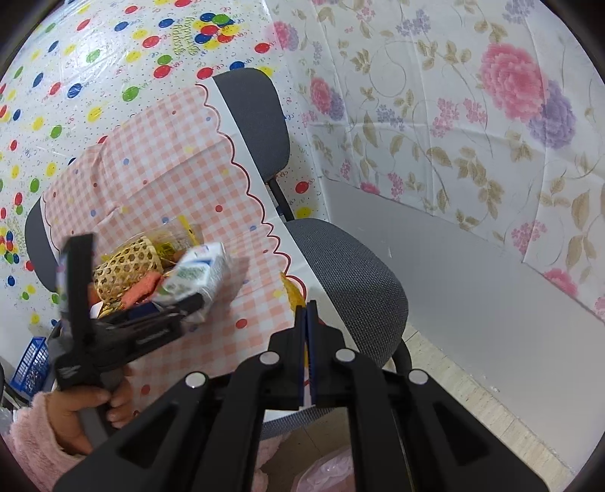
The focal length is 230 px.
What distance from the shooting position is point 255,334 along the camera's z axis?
0.236m

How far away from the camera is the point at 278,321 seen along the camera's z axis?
241mm

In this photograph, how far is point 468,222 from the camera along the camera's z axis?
339 millimetres

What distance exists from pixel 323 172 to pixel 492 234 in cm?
57.0

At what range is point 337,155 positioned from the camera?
624mm

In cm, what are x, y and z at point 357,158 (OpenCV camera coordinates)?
(14.3, -24.9, 54.8)

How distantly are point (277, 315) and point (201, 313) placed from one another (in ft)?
0.288

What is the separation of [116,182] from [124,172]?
0.028m

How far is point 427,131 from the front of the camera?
32.5cm

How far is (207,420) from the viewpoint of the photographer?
0.057 metres

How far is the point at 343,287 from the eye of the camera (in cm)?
25.1

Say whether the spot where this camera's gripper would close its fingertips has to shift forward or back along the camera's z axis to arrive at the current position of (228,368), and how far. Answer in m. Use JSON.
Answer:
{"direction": "forward", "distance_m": 0.076}

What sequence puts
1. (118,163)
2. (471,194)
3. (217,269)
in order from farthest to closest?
1. (118,163)
2. (471,194)
3. (217,269)

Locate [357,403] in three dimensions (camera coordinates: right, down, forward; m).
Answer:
(0.016, 0.042, 0.055)

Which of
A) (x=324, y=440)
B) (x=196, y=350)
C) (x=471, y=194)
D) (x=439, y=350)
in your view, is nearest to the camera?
(x=196, y=350)

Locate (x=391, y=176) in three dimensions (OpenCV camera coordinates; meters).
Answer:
(0.202, -0.178, 0.476)

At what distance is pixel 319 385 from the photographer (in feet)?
0.224

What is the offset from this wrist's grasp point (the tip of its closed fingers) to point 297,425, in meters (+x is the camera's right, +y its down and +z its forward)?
(-0.005, 0.116, 0.040)

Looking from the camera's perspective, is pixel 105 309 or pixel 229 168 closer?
pixel 105 309

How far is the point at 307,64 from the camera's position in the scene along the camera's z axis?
48.4cm

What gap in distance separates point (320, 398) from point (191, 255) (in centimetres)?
28.6

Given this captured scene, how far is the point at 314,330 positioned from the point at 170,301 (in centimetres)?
21.0

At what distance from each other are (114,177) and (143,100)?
0.275m

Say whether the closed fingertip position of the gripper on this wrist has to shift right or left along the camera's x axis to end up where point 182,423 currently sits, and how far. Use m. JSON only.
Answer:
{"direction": "left", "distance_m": 0.034}

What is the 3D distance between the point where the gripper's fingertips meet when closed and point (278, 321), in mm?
119

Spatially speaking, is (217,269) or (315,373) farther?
(217,269)

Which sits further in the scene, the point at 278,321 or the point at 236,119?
the point at 236,119
